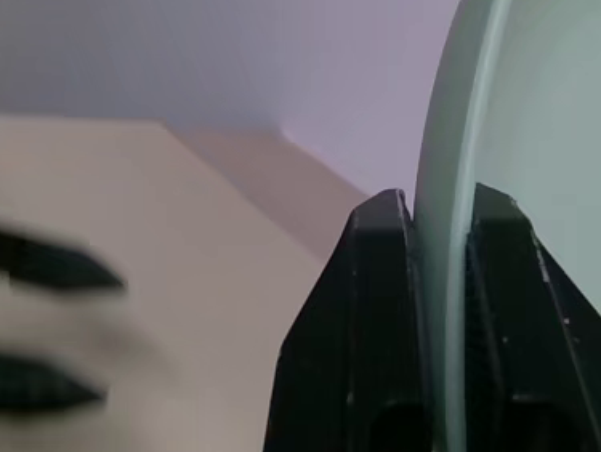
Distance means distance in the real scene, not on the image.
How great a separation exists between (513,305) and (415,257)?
0.46 inches

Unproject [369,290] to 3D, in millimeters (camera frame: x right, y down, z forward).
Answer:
(7, 7, 66)

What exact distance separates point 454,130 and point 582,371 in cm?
3.0

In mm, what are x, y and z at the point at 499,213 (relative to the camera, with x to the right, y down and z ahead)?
(24, -1, 73)

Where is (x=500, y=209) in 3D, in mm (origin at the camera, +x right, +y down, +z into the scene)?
(24, -2, 74)

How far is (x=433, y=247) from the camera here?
7.4cm

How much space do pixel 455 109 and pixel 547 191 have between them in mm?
58

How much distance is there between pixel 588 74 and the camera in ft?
0.421

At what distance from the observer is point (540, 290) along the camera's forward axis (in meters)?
0.065

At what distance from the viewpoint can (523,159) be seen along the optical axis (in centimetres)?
11.7

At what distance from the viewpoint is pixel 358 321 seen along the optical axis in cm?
6.4

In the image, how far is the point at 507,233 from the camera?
0.071m

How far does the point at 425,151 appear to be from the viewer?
0.263 feet

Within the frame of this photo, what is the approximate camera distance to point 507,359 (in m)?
0.062

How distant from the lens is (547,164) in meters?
0.123
